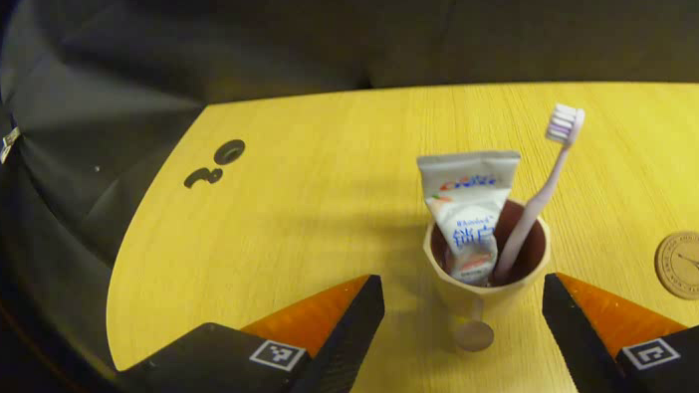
Prompt: From this vantage point, how far off is pixel (360,152)? Round it. Spell it out.
Response: Thirty-nine centimetres.

Prompt: For pixel (260,129) and pixel (547,248), whose distance to the camera is larger?
Response: Pixel (260,129).

Prompt: Find the counter and give the pixel.
Response: (305,212)

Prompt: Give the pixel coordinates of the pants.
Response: No pants in view.

